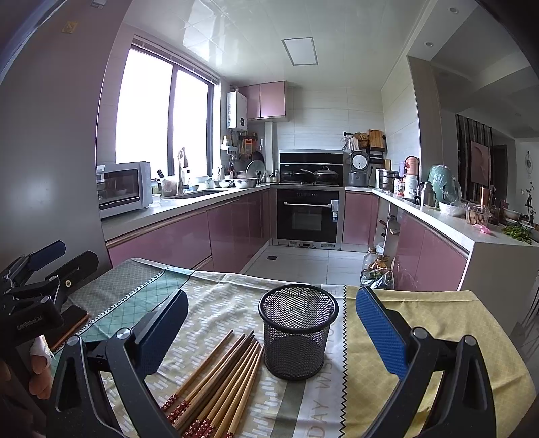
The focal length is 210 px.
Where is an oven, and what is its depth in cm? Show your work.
Location: (309, 213)
Opposite edges: (276, 215), (343, 218)
Apparent size = √((343 - 276)² + (218 - 215)²) = 67 px
Actual size ≈ 82.4 cm
Depth = focal length · actual size / apparent size = 210 · 82.4 / 67 = 258.3 cm
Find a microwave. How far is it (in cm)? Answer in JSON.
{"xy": [124, 184], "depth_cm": 80.9}
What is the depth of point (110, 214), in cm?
76.6
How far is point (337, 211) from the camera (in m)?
2.368
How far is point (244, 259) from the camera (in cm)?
193.0
